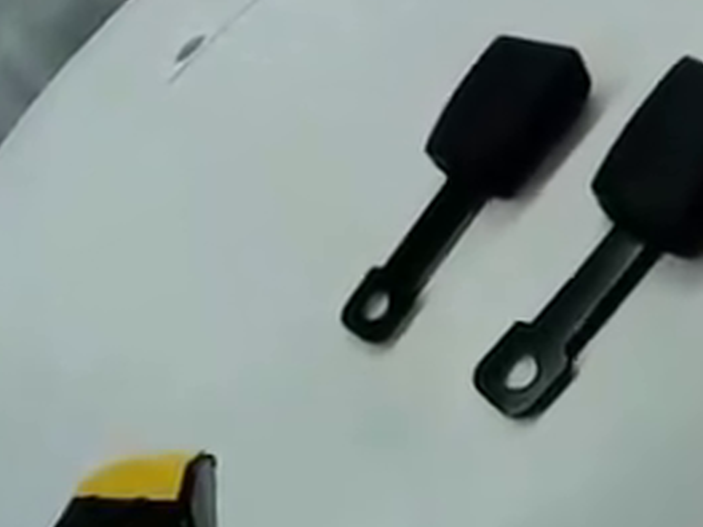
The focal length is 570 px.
point column 271, row 295 depth estimate: 29.1 centimetres
measured depth of point column 589, row 493: 16.5 centimetres
closest between point column 426, row 76 and point column 225, row 477: point column 225, row 477
lens-to-point column 386, row 303 distance: 24.3 centimetres
point column 290, row 480 z-depth: 23.1 centimetres
measured distance point column 271, row 295 to point column 290, row 480: 9.7 centimetres
point column 455, row 271 depth (from camera): 23.8 centimetres
